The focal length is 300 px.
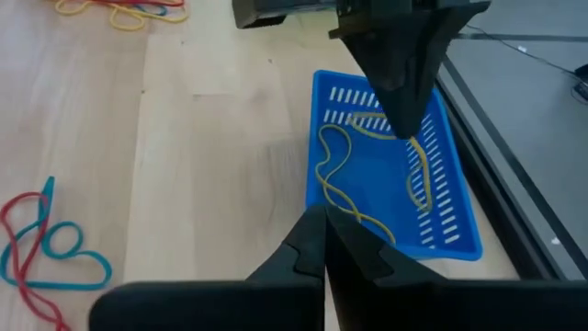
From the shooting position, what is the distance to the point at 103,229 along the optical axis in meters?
0.214

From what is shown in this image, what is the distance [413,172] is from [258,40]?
0.768 ft

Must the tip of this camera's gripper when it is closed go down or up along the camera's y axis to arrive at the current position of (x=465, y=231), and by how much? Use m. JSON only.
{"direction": "down", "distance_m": 0.024}

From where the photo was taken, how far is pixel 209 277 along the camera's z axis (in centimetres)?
20.8

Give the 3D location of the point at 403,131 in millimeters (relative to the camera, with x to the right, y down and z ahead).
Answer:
(68, -23, 186)

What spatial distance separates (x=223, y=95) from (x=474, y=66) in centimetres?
207.3

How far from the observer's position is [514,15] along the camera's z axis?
2368 millimetres

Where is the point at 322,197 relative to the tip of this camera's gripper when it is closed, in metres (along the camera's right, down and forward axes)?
(0.012, 0.006, 0.139)

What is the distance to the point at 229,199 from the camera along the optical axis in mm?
242

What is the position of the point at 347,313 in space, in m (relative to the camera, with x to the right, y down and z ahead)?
(0.013, 0.036, 0.073)

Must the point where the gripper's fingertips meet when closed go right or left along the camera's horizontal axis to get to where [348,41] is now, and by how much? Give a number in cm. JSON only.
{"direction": "right", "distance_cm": 2.2}

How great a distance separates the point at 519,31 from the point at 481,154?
2.669m

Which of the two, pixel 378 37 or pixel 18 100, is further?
pixel 18 100

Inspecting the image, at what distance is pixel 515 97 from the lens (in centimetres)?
176.8

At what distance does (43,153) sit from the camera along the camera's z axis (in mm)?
239

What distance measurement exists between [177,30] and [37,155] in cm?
19.7

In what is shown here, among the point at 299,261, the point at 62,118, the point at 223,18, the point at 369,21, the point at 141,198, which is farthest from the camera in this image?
the point at 223,18

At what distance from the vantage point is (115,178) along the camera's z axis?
23.6 centimetres

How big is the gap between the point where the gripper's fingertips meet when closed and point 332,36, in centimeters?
11.9

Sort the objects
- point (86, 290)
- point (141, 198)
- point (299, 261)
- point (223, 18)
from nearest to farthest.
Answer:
point (299, 261) → point (86, 290) → point (141, 198) → point (223, 18)

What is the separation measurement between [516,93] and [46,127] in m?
2.233

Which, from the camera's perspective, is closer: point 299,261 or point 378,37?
point 299,261

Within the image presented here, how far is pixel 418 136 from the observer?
0.275 m

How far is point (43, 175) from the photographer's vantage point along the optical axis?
0.229 metres

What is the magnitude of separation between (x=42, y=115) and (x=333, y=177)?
10.22 inches

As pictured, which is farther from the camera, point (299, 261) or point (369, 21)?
point (369, 21)

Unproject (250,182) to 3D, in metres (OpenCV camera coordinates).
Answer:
(-0.038, 0.013, 0.252)
